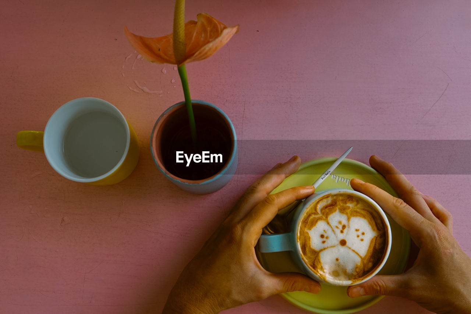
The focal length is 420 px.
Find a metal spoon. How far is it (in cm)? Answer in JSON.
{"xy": [282, 217], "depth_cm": 42.0}
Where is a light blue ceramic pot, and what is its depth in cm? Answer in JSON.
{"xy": [205, 182], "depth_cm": 36.2}
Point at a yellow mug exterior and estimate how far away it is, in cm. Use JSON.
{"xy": [109, 179], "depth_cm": 40.7}
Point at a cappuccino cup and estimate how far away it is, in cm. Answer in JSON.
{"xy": [335, 237], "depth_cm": 36.8}
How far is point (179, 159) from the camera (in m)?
0.413
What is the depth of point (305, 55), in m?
0.471
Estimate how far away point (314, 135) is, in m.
0.460
